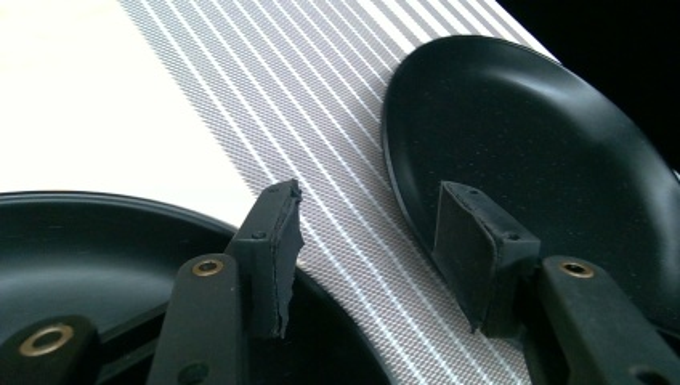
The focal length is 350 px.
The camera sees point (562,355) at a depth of 0.06 m.
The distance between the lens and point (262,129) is 0.18 m.
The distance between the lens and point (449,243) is 0.10 m.
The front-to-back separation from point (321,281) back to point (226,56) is 0.04 m.
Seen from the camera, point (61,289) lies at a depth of 0.11 m.
